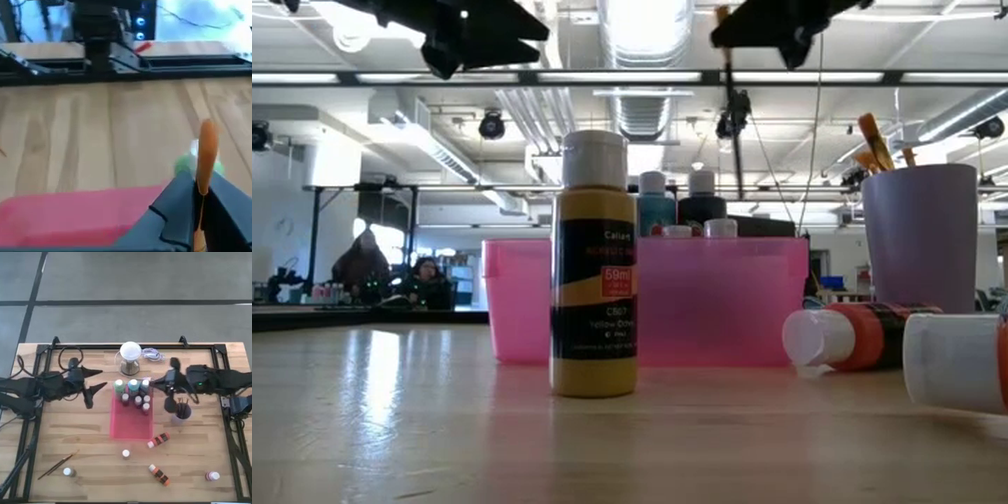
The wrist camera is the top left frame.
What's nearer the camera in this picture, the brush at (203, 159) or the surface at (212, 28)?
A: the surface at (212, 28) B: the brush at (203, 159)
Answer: B: the brush at (203, 159)
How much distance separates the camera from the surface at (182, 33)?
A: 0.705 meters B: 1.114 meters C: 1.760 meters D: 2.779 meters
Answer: D: 2.779 meters
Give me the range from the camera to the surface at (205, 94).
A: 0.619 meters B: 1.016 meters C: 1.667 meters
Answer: A: 0.619 meters
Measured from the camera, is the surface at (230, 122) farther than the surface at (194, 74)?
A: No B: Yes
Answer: A: No
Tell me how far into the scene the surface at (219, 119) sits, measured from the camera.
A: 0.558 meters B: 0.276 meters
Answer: A: 0.558 meters
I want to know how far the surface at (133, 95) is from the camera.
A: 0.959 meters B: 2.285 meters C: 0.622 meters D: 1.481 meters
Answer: C: 0.622 meters
